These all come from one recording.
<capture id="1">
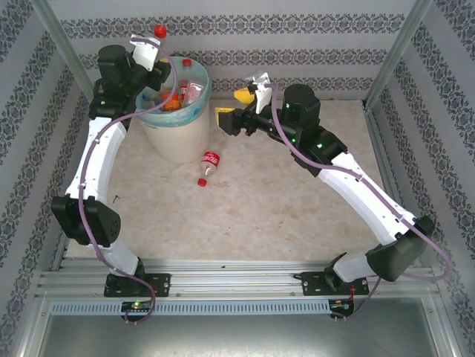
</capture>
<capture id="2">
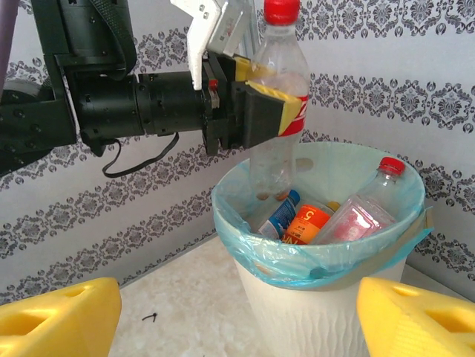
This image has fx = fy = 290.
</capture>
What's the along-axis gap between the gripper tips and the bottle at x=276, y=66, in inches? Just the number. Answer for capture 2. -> 8.5
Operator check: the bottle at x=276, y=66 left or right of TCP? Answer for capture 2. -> right
